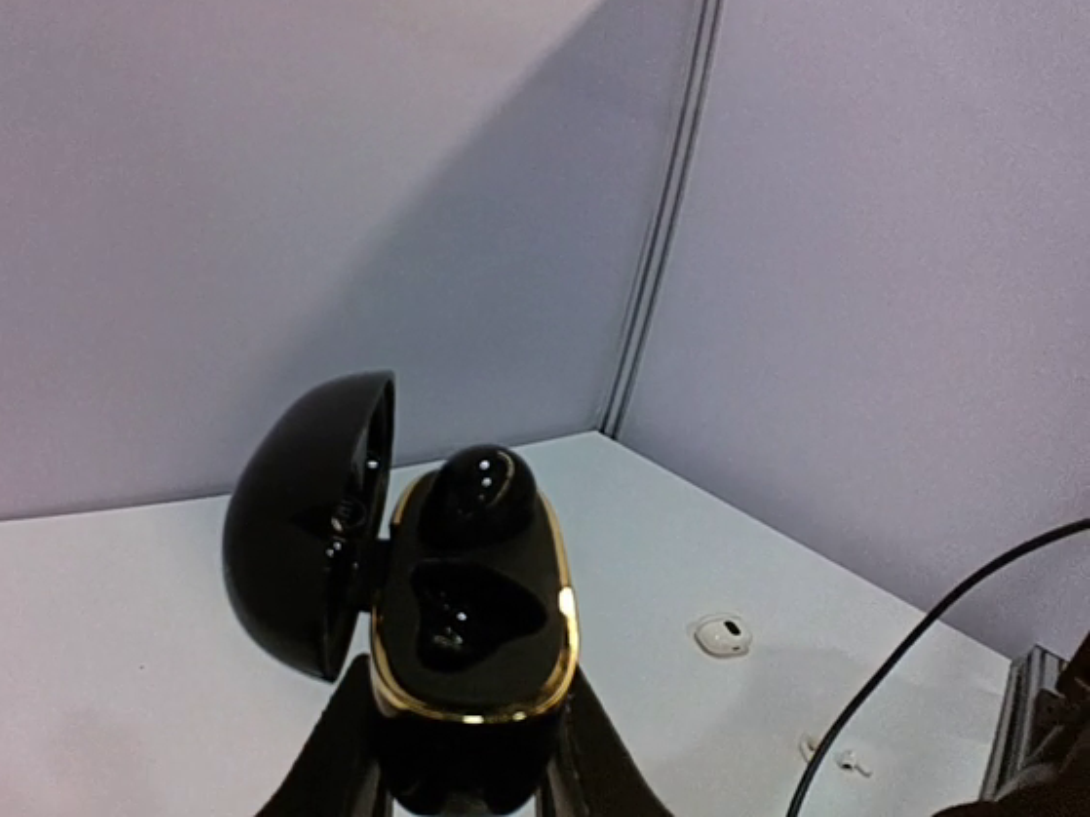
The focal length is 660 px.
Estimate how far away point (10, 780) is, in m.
0.27
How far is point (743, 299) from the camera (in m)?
0.90
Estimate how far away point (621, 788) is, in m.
0.06
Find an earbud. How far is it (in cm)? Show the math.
Position in the image: (480, 504)
Edge pixels: (423, 503), (536, 489)
Size in pixels = sqrt((536 - 423)^2 + (503 - 489)^2) = 114 px
True size: about 1.4 cm
Distance from the camera = focal length * true size / size in pixels = 660 * 1.4 / 114 = 8.1 cm
